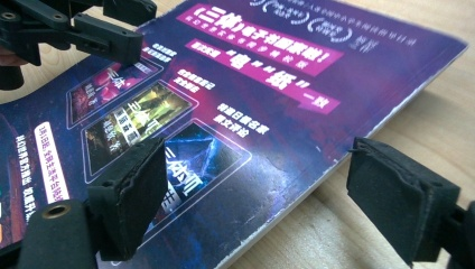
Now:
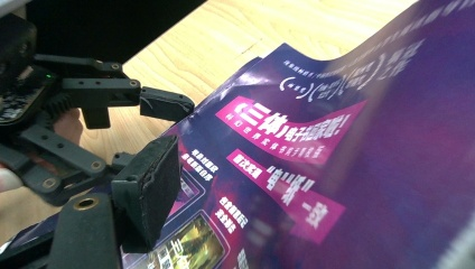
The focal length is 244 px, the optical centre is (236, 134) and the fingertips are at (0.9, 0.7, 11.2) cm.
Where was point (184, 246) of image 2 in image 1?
[141, 104]
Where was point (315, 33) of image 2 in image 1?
out of view
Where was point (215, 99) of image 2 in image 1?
[176, 8]
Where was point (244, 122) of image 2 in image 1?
[202, 21]
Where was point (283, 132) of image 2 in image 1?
[240, 28]
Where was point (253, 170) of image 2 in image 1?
[211, 52]
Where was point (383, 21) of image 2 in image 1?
out of view
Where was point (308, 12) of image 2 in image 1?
out of view
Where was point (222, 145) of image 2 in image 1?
[181, 38]
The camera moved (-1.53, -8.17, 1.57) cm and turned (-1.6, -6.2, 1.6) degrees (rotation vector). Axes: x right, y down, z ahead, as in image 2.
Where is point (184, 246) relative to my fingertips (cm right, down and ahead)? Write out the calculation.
Same point in image 1: (141, 104)
Lens distortion: small
Corrected for the turn = (141, 104) rotated by (1.6, 6.2, -1.6) degrees = (169, 100)
Shift in y = 100 - 246 = -146 px
Pixels from centre = 100 - 134 = -34 px
Depth = (focal length × move down - pixels from centre × move ahead) / shift = (244 × (-8.17) - (-34) × 1.57) / (-146) = (-1993.48 - (-53.38)) / (-146) = -1940.1 / (-146) = 13.3 cm
Right of the camera = (x - centre x) × depth / focal length = (184 - 236) × 13.3 / 244 = -2.8 cm
Down from the camera = (y - centre y) × depth / focal length = (246 - 134) × 13.3 / 244 = 6.1 cm
Offset = (right, down, depth) - fingertips = (-2.8, 6.1, 13.3) - (0.9, 0.7, 11.2) = (-3.7, 5.4, 2.1) cm
Between the fingers? no
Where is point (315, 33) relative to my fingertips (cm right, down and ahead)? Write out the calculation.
Same point in image 1: out of view, so can't triangulate
Depth by eye ≈ 24.4 cm
Right of the camera = (x - centre x) × depth / focal length = (315 - 236) × 24.4 / 244 = 7.9 cm
Down from the camera = (y - centre y) × depth / focal length = (33 - 134) × 24.4 / 244 = -10.1 cm
Offset = (right, down, depth) - fingertips = (7.9, -10.1, 24.4) - (0.9, 0.7, 11.2) = (7.0, -10.8, 13.2) cm
Between the fingers? no
